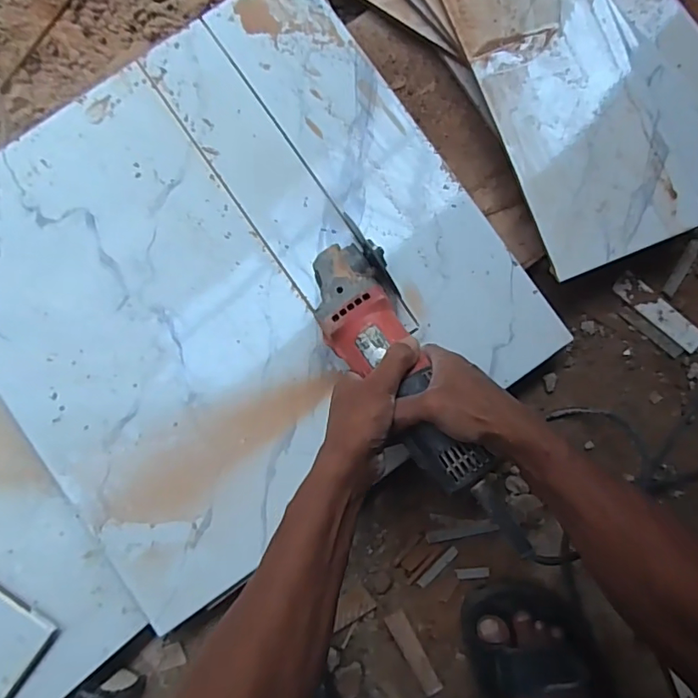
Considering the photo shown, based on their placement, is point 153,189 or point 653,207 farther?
point 153,189

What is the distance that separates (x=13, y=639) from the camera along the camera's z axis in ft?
1.840

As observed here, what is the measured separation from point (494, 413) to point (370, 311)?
14.1 cm

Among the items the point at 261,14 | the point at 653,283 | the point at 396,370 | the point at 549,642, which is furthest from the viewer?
the point at 261,14

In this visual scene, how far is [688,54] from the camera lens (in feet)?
1.625

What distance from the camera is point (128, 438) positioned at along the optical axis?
1.835 feet

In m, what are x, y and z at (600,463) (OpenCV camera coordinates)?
(0.271, 0.123, 0.512)

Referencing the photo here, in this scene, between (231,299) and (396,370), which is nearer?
(396,370)

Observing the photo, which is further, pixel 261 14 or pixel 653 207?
pixel 261 14

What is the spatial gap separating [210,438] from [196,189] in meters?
0.254

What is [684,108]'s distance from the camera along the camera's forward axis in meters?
0.477

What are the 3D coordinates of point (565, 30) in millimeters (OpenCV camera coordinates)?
(221, -322, 499)

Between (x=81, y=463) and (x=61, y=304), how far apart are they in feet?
0.527

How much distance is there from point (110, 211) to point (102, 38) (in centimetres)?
33.8

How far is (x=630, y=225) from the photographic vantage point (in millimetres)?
466

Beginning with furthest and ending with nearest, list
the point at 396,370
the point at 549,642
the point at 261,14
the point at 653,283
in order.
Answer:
the point at 261,14, the point at 653,283, the point at 549,642, the point at 396,370

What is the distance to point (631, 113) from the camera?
47.6 cm

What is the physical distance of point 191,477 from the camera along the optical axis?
540 mm

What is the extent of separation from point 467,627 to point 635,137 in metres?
0.512

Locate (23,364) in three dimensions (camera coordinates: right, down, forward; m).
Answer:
(-0.312, 0.017, 0.580)

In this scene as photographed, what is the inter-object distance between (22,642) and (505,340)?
553 mm

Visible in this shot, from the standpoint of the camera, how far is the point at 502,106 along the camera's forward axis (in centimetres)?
50.7

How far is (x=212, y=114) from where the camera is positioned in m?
0.578
